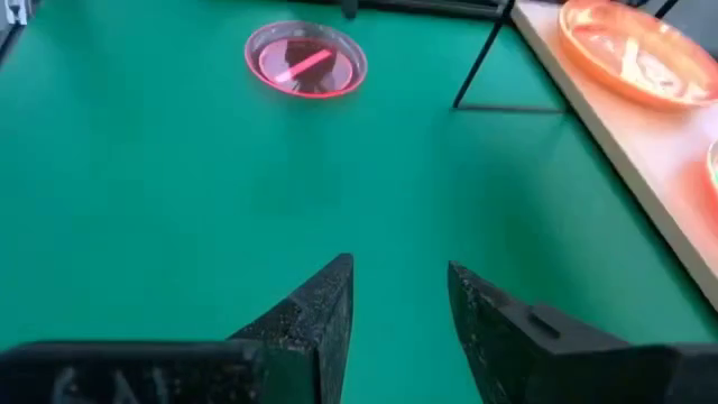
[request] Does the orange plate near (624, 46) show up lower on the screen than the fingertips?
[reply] No.
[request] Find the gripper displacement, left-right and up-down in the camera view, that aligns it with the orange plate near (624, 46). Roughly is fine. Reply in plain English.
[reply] Roughly 231 millimetres right and 75 millimetres up.
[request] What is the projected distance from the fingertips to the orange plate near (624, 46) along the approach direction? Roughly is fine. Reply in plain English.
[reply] About 264 millimetres.
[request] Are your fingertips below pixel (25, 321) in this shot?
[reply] No.
